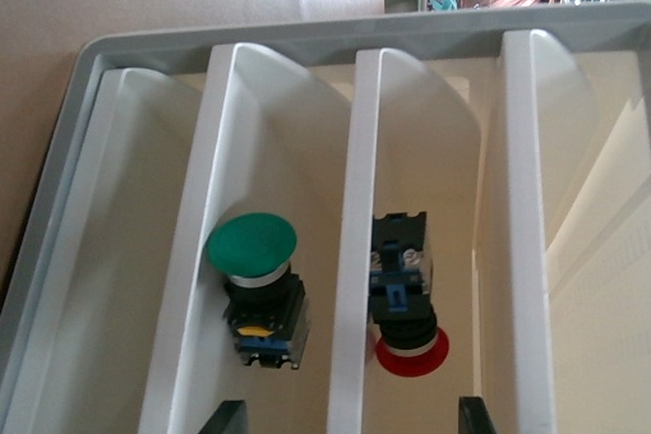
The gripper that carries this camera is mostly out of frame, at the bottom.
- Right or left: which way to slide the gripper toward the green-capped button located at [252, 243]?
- left
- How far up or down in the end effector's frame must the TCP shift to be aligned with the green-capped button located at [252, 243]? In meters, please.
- up: 0.053 m
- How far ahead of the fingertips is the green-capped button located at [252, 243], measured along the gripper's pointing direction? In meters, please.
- 0.056 m
